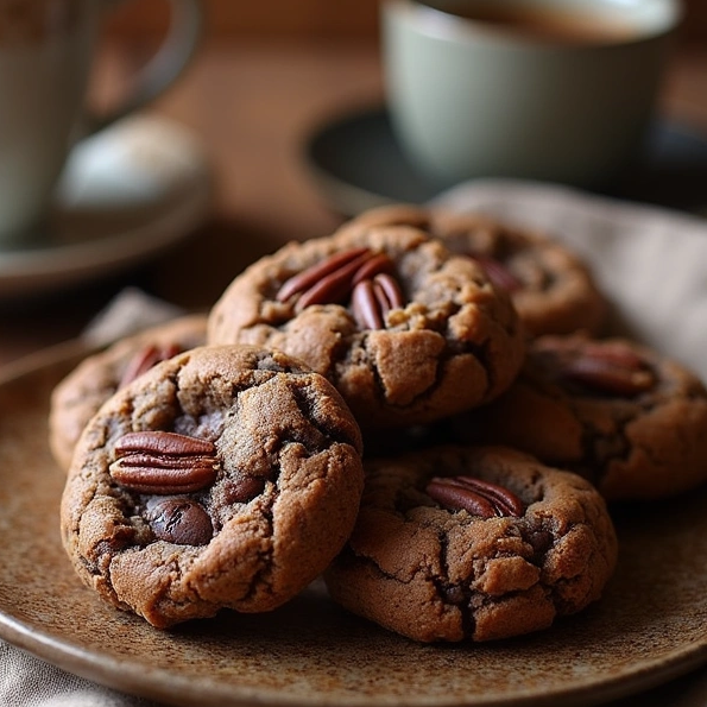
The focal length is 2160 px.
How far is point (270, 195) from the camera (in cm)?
68.8
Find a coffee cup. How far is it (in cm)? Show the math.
Location: (525, 65)
Edges: (386, 77), (666, 52)
Span in the image = √((666 − 386)² + (77 − 52)²) = 281 px
Real span ≈ 8.5 cm
Depth = focal length × real span ÷ span in the image = 2160 × 8.5 ÷ 281 = 65.3 cm
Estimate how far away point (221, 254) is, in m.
0.643
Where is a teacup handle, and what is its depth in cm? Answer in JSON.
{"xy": [175, 33], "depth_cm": 66.2}
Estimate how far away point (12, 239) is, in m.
0.623
